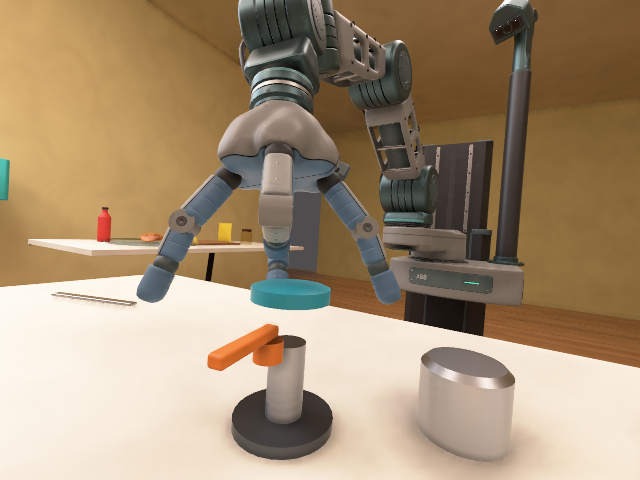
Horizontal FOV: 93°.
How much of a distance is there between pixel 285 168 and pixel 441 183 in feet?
2.945

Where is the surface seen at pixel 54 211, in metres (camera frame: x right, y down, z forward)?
(-2.106, -0.226, 2.401)

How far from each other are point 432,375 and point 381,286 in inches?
2.99

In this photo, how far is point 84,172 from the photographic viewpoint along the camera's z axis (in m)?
2.557

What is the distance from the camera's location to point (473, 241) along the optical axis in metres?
0.937

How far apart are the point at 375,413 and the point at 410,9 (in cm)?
349.9

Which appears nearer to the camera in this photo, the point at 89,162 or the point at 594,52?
the point at 89,162

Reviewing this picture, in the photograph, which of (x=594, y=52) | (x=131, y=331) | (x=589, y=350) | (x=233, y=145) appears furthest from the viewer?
(x=594, y=52)

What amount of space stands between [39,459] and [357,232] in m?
0.257

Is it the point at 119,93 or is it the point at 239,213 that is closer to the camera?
the point at 119,93

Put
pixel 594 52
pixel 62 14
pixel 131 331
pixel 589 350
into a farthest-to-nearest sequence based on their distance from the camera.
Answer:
pixel 594 52 → pixel 589 350 → pixel 62 14 → pixel 131 331

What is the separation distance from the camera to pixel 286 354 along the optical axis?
21.7 cm

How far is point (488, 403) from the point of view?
0.204 metres

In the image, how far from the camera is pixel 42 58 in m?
2.277

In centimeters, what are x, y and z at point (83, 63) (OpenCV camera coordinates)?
(-195.2, -145.7, 249.9)

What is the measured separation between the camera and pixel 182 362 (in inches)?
12.66

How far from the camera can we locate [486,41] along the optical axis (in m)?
3.166

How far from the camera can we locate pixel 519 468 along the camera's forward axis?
0.201 m

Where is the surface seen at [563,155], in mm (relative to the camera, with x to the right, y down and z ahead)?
(3608, -1252, 4485)

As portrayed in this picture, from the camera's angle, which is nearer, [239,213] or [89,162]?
[89,162]

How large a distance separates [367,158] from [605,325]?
434.5cm

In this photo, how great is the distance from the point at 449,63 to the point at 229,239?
128.97 inches

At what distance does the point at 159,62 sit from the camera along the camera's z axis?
119.83 inches
